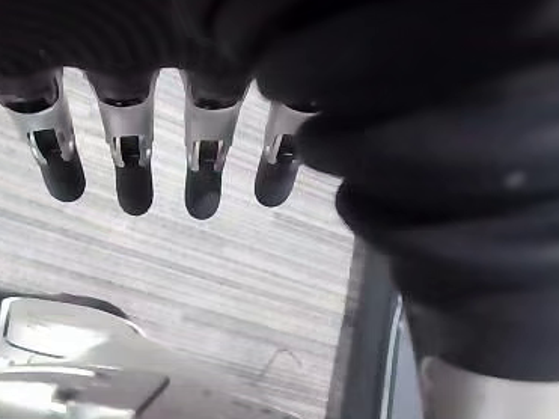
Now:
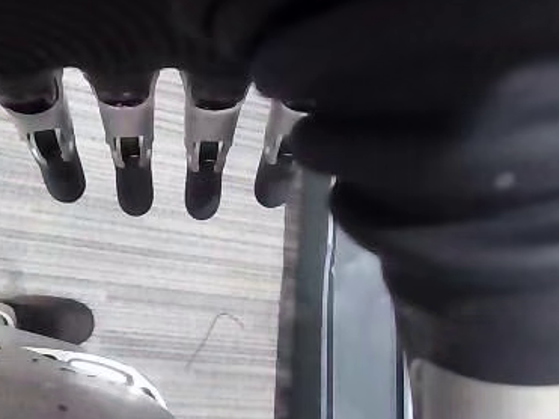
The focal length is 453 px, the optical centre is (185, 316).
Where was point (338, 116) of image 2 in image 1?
on the gripper
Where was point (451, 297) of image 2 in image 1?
on the gripper
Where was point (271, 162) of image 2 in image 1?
on the gripper
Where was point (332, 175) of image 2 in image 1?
on the gripper
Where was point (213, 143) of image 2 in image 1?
on the gripper
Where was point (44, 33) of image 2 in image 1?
on the gripper
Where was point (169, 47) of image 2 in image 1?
on the gripper
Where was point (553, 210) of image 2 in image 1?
on the gripper
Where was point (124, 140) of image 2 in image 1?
on the gripper
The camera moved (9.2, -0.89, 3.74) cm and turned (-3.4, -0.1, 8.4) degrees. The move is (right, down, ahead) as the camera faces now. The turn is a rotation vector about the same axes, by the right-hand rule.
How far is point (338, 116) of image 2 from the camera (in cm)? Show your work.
Match in image 1: it moves with the camera, so can't triangulate
Depth: about 6.2 cm
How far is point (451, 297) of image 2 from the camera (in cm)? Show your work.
Match in image 1: it moves with the camera, so can't triangulate
Depth: about 6.3 cm
